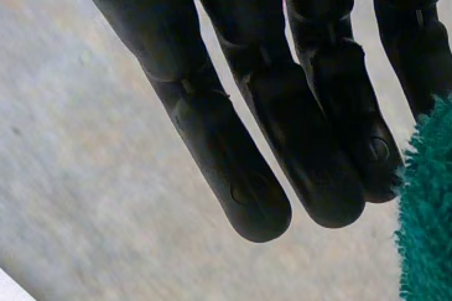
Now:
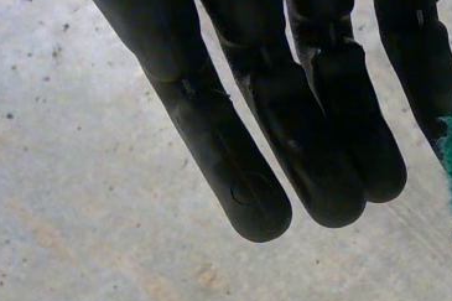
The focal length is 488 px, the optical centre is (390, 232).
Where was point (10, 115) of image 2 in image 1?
out of view
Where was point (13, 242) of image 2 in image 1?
out of view
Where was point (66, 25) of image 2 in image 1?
out of view
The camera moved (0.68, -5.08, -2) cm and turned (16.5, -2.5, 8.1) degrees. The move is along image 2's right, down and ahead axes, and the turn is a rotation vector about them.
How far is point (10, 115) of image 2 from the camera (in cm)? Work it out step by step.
In image 1: out of view, so can't triangulate
Depth by eye ≈ 63.4 cm
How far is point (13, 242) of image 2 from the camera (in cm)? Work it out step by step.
In image 1: out of view, so can't triangulate
Depth by eye ≈ 60.9 cm
